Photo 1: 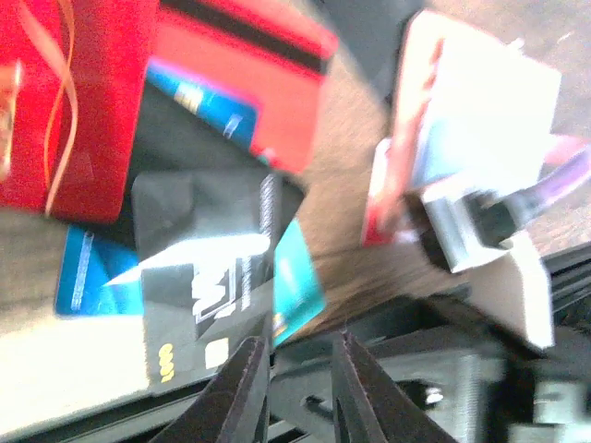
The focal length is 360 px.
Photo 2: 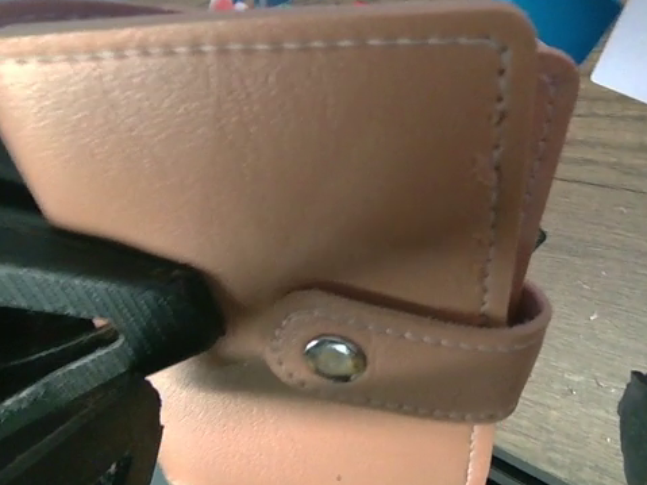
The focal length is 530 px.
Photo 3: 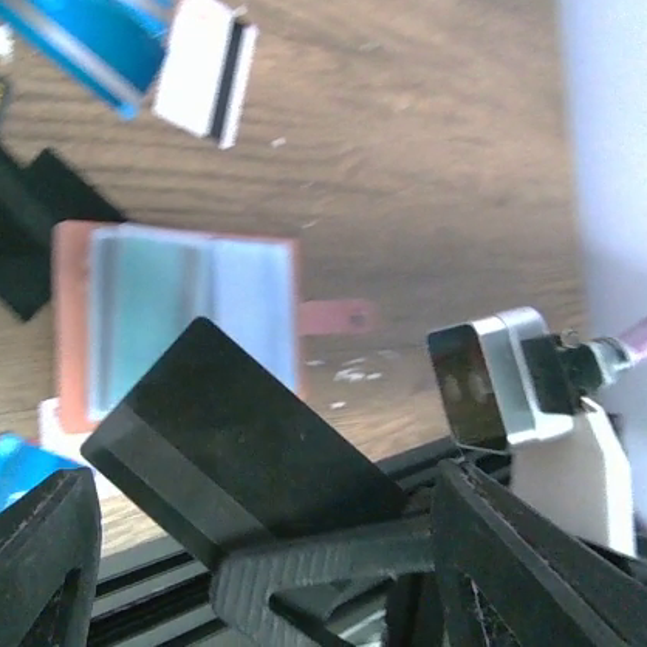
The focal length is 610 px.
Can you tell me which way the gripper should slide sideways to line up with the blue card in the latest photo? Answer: left
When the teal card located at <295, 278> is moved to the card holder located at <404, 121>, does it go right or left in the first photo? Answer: right
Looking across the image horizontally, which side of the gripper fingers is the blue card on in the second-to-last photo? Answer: right
